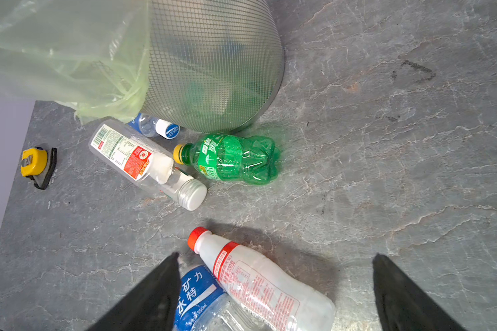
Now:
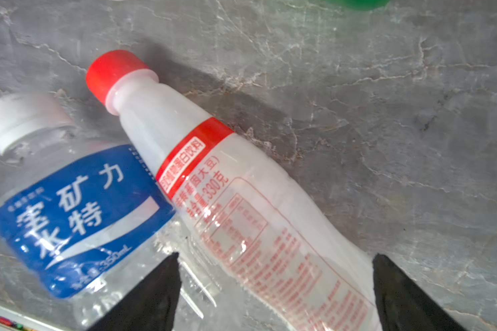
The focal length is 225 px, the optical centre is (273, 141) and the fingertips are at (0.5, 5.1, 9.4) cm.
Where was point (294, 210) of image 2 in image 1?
[260, 267]
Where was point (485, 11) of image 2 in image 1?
[322, 158]
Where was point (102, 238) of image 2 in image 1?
[197, 301]
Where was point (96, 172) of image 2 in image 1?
[193, 276]
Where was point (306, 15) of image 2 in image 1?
[259, 186]
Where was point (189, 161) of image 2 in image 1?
[222, 260]
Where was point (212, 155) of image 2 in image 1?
[229, 255]
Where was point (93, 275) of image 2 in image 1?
[195, 318]
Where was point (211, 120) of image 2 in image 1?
[230, 242]
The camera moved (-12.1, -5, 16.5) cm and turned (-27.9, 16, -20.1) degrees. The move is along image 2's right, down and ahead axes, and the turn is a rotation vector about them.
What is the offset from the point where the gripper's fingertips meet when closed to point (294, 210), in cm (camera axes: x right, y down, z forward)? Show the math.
Same point in image 1: (260, 267)
Lens distortion: small
With the camera's turn undone = (260, 267) rotated by (27.9, -16, 20.1) degrees = (177, 130)
Parallax in x = 177 - 294 = -117 px
Pixels from centre = 177 - 273 = -96 px
Depth = (focal length * move right - pixels from centre * move ahead) / parallax = (225 * (-12.1) - (-96) * 16.5) / (-117) = (-2722.5 - (-1584)) / (-117) = -1138.5 / (-117) = 9.7 cm
Right of the camera ~ 0.9 cm
Down from the camera ~ 2.8 cm
From the fingertips = (right, down, depth) - fingertips = (0.9, 2.8, 9.7) - (0.5, 5.1, 9.4) = (0.4, -2.3, 0.3) cm
Between the fingers? no
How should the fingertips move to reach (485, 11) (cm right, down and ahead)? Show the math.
Same point in image 1: (322, 158)
Lens distortion: small
With the camera's turn undone = (322, 158) rotated by (27.9, -16, 20.1) degrees = (271, 51)
Parallax in x = 271 - 485 = -214 px
Pixels from centre = 271 - 273 = -2 px
Depth = (focal length * move right - pixels from centre * move ahead) / parallax = (225 * (-12.1) - (-2) * 16.5) / (-214) = (-2722.5 - (-33)) / (-214) = -2689.5 / (-214) = 12.6 cm
Right of the camera ~ 11.9 cm
Down from the camera ~ -6.9 cm
From the fingertips = (right, down, depth) - fingertips = (11.9, -6.9, 12.6) - (0.5, 5.1, 9.4) = (11.4, -12.0, 3.2) cm
Between the fingers? no
